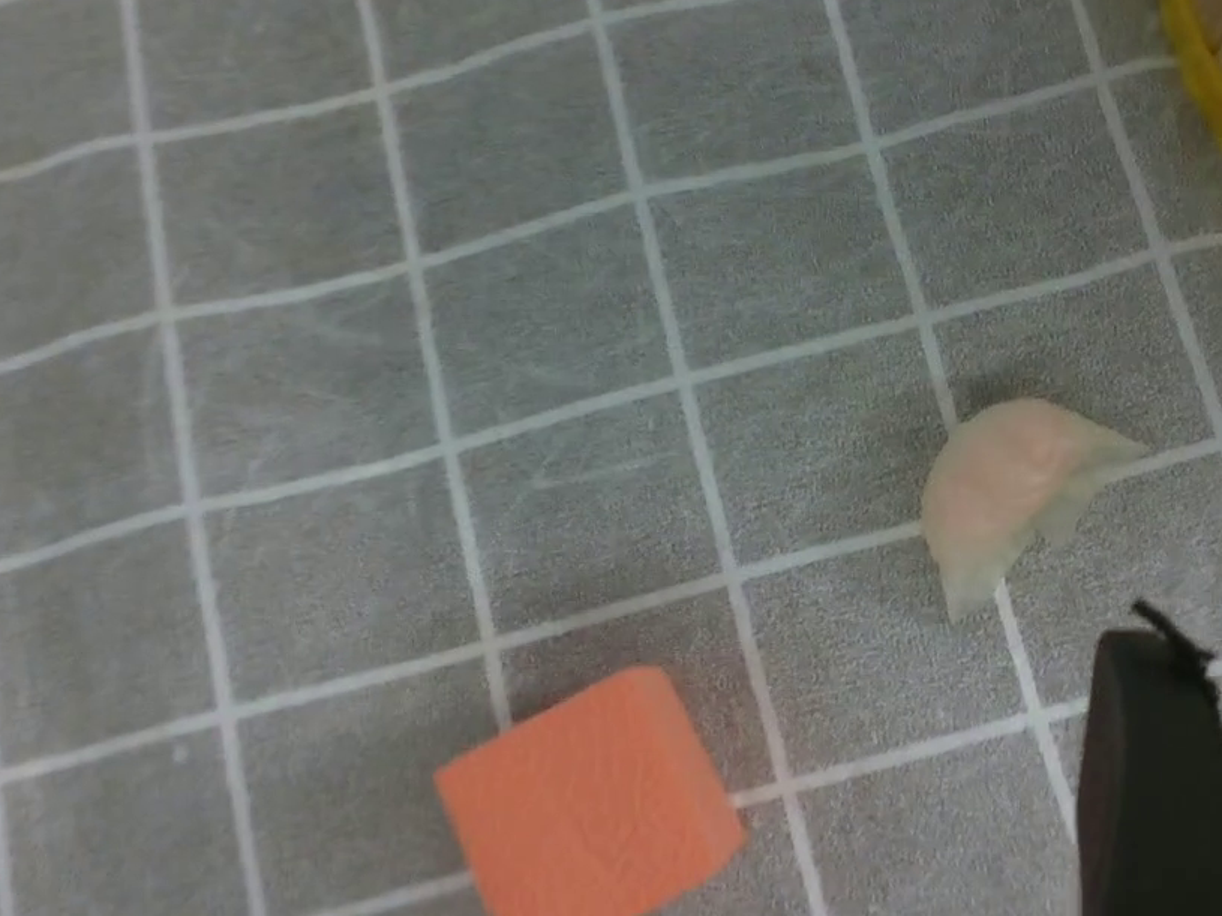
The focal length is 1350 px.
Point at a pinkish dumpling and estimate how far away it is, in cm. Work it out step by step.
Pixel: (1024, 456)
Edges: (928, 547), (1093, 422)
Size in pixels = √((1093 − 928)² + (547 − 422)²) = 207 px
Actual size ≈ 3.9 cm
Distance = focal length × actual size ÷ size in pixels = 1350 × 3.9 ÷ 207 = 25.4 cm
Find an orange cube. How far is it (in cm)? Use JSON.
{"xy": [585, 801], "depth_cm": 21.4}
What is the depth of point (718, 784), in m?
0.238
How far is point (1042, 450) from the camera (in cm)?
25.1
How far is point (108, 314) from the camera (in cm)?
27.3
